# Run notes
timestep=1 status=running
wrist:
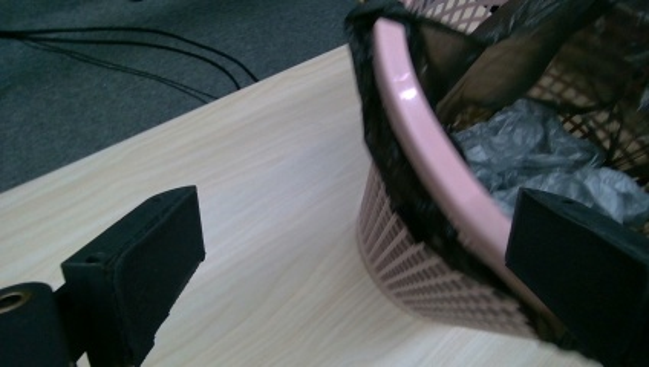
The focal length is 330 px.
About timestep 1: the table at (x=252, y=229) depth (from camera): 35.6 centimetres
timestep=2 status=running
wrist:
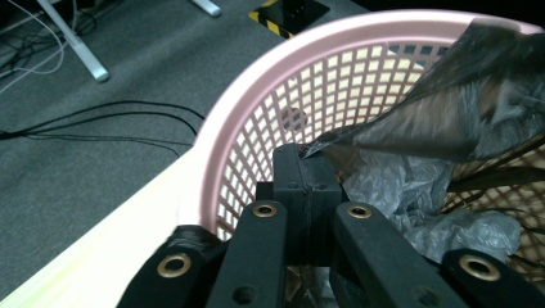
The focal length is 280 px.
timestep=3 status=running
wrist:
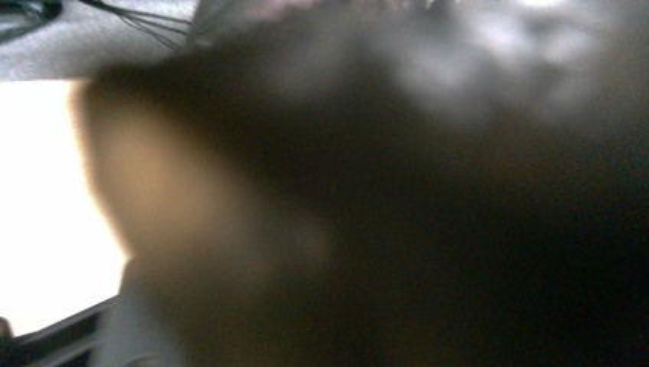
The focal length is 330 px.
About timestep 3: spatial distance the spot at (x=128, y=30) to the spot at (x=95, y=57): 17.9 centimetres
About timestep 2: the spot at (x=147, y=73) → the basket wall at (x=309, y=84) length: 149.5 centimetres
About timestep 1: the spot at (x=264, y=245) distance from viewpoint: 35.0 centimetres
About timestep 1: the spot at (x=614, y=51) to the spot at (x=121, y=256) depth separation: 17.9 centimetres
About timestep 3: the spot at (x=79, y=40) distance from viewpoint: 117.1 centimetres
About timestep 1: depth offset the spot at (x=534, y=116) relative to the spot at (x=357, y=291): -6.7 centimetres
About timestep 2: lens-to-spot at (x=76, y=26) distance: 167.3 centimetres
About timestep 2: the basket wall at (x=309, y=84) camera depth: 21.5 centimetres
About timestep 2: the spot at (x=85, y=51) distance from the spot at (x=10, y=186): 79.2 centimetres
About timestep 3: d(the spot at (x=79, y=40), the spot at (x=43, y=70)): 18.2 centimetres
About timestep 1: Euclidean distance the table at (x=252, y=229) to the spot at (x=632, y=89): 34.4 centimetres
